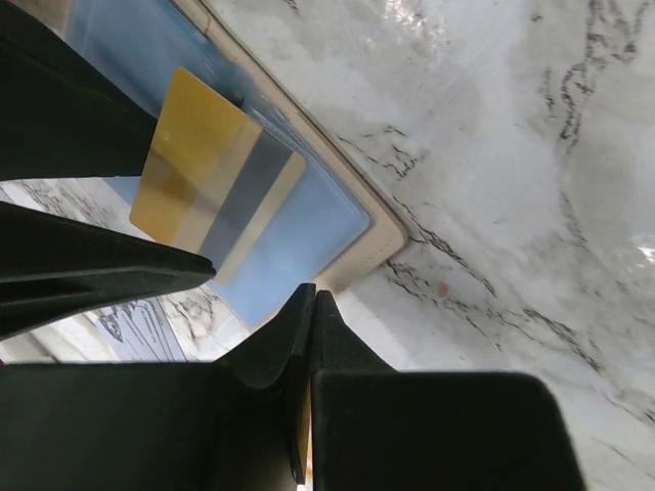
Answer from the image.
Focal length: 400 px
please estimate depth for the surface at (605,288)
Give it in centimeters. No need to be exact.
It's about 12 centimeters away.
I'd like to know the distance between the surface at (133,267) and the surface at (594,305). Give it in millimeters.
It comes to 138 millimeters.
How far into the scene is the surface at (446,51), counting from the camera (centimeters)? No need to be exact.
Approximately 11 centimeters.
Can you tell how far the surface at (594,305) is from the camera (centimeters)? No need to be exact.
I'd estimate 12 centimeters.
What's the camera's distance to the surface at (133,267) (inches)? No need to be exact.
Estimated at 5 inches.
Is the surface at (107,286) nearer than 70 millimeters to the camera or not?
No.
